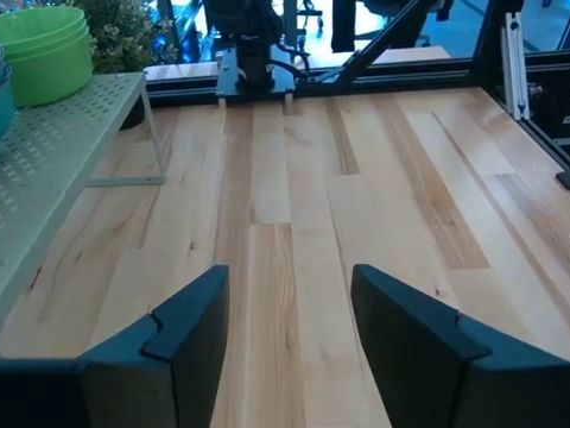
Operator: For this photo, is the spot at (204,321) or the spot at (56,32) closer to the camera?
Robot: The spot at (204,321).
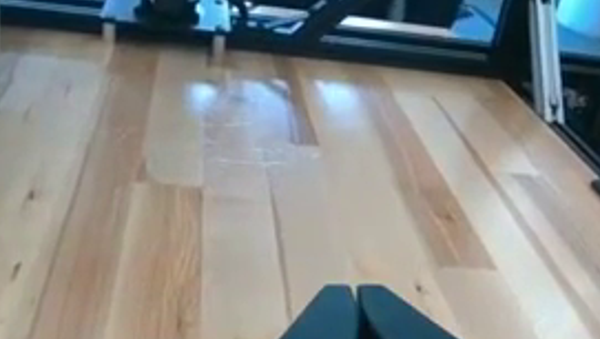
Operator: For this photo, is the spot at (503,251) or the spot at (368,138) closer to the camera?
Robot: The spot at (503,251).
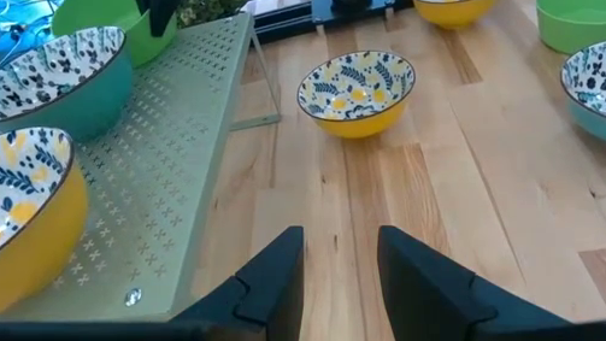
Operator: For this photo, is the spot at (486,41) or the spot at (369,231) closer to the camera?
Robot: The spot at (369,231).
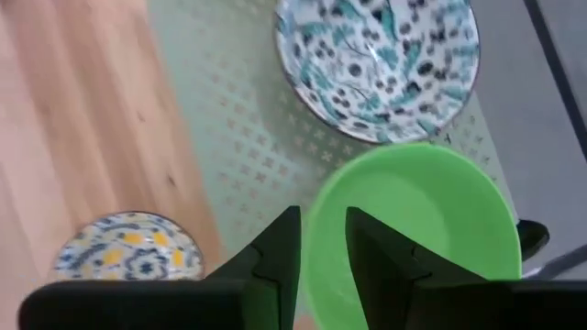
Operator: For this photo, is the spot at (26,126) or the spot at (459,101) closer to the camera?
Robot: The spot at (459,101).
